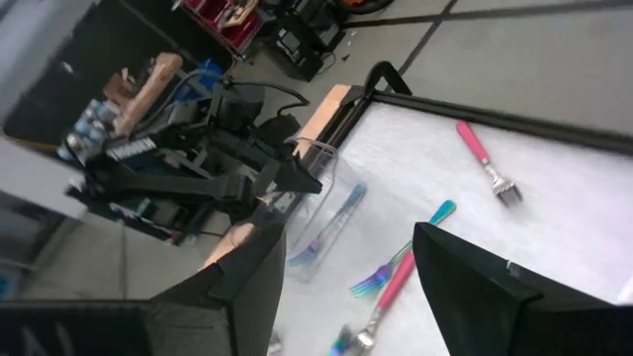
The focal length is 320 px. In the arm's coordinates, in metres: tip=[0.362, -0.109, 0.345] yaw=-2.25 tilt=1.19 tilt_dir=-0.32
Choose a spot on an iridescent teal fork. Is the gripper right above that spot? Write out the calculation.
Iridescent teal fork: pixel (372, 283)
Going straight down, the gripper lands: below the picture
Error right in the picture ≈ -0.202 m
Error up in the picture ≈ 0.139 m
Picture right, in the arm's axes = (cos(yaw), sin(yaw)) = (cos(-2.25), sin(-2.25)) = (-0.628, -0.778)
Picture up, in the arm's axes = (-sin(yaw), cos(yaw)) = (0.778, -0.628)
Move = error right × picture right + error up × picture up = -0.202 × (-0.628, -0.778) + 0.139 × (0.778, -0.628) = (0.235, 0.070) m
New position = tip + move = (0.362, -0.109) + (0.235, 0.070) = (0.597, -0.039) m
Length of the move = √(0.235² + 0.070²) = 0.245 m
Lined up (within 0.02 m)? 0.245 ≥ 0.02, so no
